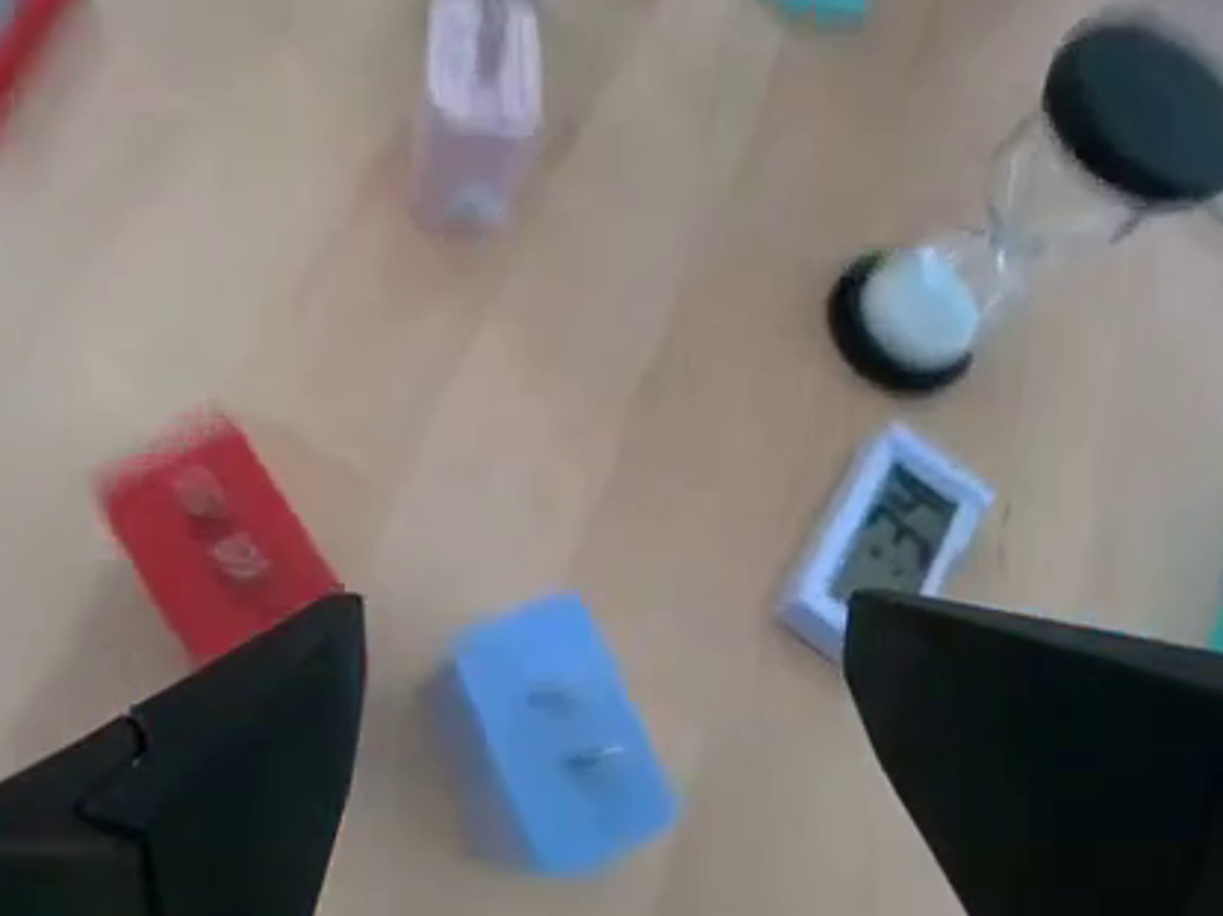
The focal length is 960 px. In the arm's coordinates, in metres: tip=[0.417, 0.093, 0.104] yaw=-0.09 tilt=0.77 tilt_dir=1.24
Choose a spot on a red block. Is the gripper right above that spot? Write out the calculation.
Red block: at (213, 537)
Going straight down, the gripper lands at: (506, 717)
Error right in the image ≈ -0.054 m
Error up in the image ≈ 0.028 m
Image right, in the arm's axes = (cos(yaw), sin(yaw)) = (cos(-0.09), sin(-0.09)) = (0.996, -0.090)
Image up, in the arm's axes = (-sin(yaw), cos(yaw)) = (0.090, 0.996)
Move = error right · image right + error up · image up = -0.054 · (0.996, -0.090) + 0.028 · (0.090, 0.996) = (-0.051, 0.033) m
Target = tip + move = (0.417, 0.093) + (-0.051, 0.033) = (0.366, 0.126) m
Distance to move = √((-0.051)² + 0.033²) = 0.061 m
Lined up (within 0.02 m)? 0.061 ≥ 0.02, so no
